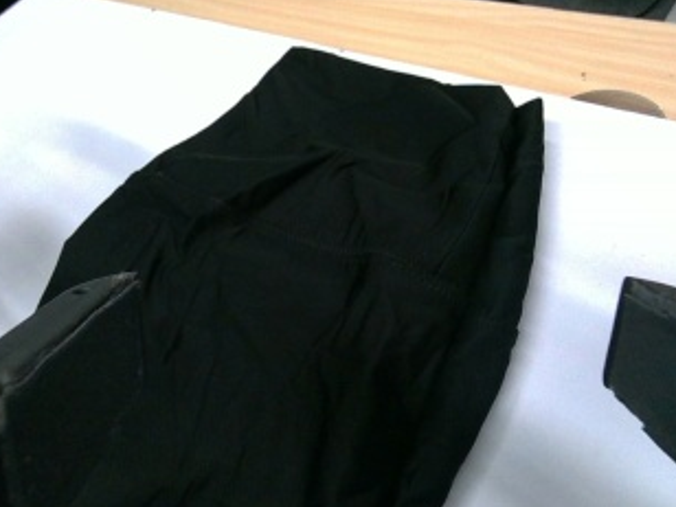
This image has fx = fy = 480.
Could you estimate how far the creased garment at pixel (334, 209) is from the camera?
Around 0.192 m

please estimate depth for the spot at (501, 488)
Around 0.140 m

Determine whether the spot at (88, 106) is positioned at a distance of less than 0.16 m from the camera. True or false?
False

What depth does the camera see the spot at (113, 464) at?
Around 0.167 m

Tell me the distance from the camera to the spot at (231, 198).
Around 0.202 m

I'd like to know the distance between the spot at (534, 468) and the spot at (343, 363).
Around 0.064 m

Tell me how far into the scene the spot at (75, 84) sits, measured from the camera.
Around 0.353 m

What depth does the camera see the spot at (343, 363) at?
Around 0.151 m

